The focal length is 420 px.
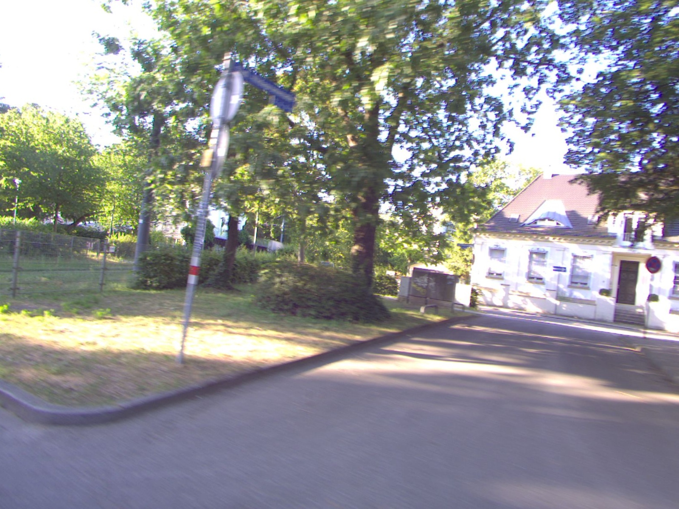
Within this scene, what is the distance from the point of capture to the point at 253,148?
6.92 metres

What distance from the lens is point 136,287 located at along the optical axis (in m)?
12.6

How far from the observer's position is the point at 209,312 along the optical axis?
9051mm

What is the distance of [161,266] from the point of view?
41.7ft

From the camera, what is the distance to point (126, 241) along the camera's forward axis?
33.2m

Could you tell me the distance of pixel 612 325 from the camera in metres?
23.2

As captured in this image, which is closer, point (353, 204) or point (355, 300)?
point (353, 204)

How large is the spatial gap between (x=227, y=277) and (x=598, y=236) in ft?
81.8

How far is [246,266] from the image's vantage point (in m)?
19.4

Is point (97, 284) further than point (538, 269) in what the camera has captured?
No

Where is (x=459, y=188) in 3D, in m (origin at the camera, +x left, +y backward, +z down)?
(-4.32, -15.11, -2.29)

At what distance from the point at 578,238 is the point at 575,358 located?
73.5 feet

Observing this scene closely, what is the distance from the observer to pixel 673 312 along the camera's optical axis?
25.1 meters

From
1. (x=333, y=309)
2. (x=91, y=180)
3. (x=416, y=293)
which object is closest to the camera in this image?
(x=333, y=309)

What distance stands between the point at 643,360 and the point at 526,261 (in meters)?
21.3

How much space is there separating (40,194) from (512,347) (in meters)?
26.1

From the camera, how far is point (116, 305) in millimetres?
8685

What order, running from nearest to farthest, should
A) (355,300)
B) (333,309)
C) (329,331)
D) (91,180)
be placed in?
(329,331)
(333,309)
(355,300)
(91,180)

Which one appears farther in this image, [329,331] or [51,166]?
[51,166]

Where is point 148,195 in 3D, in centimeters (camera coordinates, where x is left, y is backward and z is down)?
(612, -1355, -181)

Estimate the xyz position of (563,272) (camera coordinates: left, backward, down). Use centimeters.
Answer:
(-1381, -2558, 108)

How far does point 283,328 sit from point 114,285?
22.7 ft

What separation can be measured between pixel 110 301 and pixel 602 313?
85.3 feet
